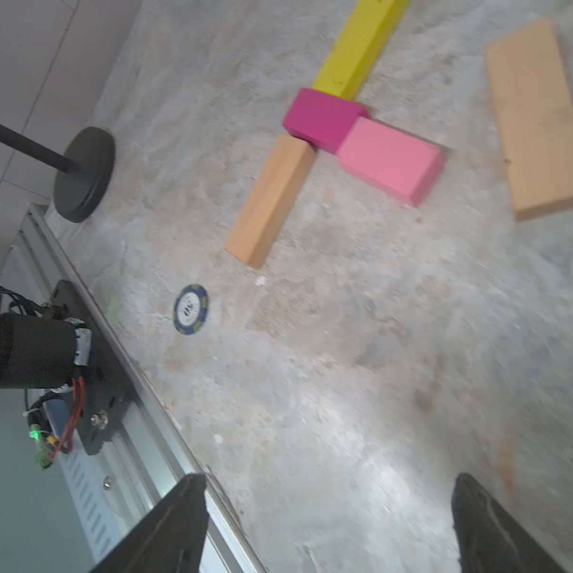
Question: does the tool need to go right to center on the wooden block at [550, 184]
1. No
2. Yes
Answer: 2. Yes

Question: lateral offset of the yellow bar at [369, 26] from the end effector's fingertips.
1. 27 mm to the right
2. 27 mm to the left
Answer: 1. 27 mm to the right

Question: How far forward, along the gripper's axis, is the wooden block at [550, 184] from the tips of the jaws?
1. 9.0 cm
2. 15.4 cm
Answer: 1. 9.0 cm

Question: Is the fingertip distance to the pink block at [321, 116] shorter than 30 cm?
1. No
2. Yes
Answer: 2. Yes

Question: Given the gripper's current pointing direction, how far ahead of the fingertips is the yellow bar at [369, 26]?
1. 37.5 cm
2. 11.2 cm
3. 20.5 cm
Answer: 3. 20.5 cm

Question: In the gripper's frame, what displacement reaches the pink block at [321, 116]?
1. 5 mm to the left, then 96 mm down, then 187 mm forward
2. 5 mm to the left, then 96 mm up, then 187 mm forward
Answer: 2. 5 mm to the left, then 96 mm up, then 187 mm forward

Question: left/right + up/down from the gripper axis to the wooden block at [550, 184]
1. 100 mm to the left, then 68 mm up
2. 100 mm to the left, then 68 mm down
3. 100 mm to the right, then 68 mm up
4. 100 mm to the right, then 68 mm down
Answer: 3. 100 mm to the right, then 68 mm up

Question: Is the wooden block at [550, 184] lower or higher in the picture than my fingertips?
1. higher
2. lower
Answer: 1. higher

